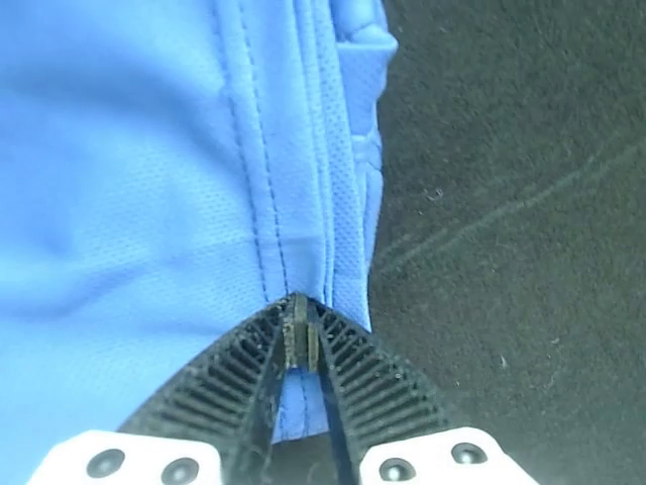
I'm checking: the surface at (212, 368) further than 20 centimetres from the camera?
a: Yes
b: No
b: No

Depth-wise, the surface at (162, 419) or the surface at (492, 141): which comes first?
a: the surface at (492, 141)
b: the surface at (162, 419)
b: the surface at (162, 419)

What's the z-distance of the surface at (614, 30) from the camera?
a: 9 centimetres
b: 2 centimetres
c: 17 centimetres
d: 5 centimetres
c: 17 centimetres

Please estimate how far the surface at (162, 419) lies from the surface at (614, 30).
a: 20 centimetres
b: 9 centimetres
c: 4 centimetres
a: 20 centimetres

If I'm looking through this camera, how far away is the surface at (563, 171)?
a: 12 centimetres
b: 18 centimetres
b: 18 centimetres

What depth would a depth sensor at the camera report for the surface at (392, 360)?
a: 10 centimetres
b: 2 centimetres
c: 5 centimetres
a: 10 centimetres

